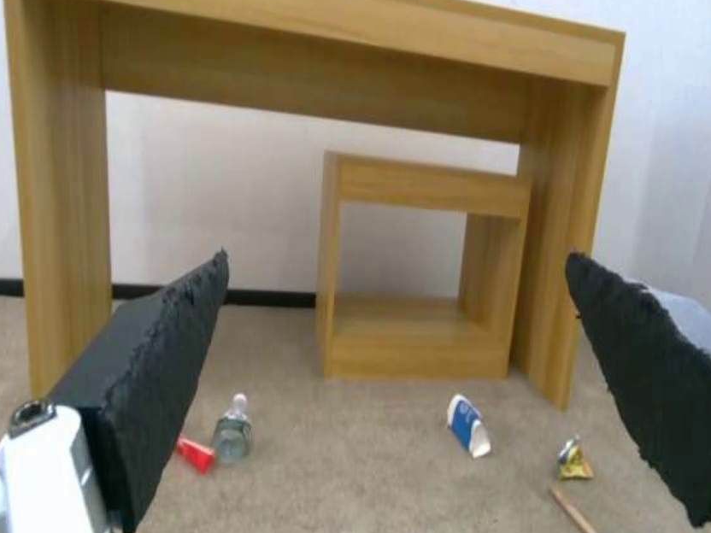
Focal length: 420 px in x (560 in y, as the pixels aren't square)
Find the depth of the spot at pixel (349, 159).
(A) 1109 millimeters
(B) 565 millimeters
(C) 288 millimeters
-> (A) 1109 millimeters
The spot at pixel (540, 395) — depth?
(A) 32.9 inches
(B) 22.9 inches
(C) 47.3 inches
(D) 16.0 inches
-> (C) 47.3 inches
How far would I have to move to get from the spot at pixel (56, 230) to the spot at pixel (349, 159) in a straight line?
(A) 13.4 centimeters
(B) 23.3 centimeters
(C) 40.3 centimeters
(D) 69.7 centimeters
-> (D) 69.7 centimeters
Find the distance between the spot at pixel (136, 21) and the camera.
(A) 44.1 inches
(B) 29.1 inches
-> (A) 44.1 inches
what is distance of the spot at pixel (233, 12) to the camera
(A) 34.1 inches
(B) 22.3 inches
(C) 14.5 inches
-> (A) 34.1 inches
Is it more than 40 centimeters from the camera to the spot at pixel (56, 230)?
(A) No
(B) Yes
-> (B) Yes
